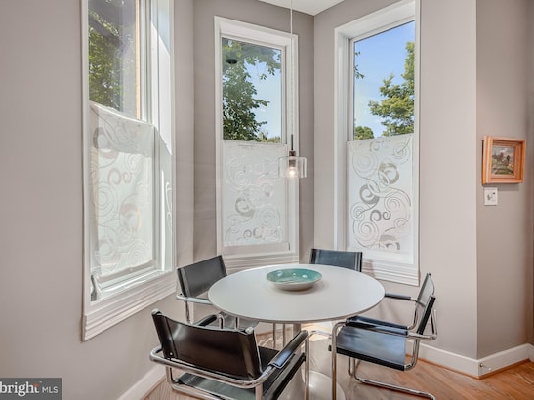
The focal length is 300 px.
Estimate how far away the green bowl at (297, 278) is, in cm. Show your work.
Endpoints: (266, 277), (321, 277)
Physical size ≈ 34.4 cm
Size in the image = 321 − 266 = 55 px
Depth = focal length × physical size ÷ size in the image = 300 × 34.4 ÷ 55 = 187.6 cm
